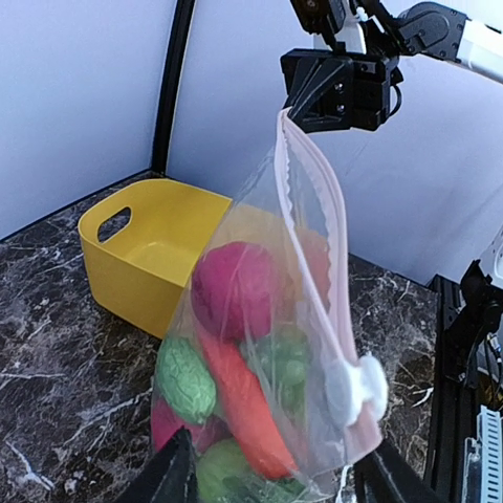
- how far forward along the gripper's pointing direction is the basket at 147,272 relative to the finger tips
- about 9.8 inches
- gripper has to go left to reach the basket at 147,272?
- yes
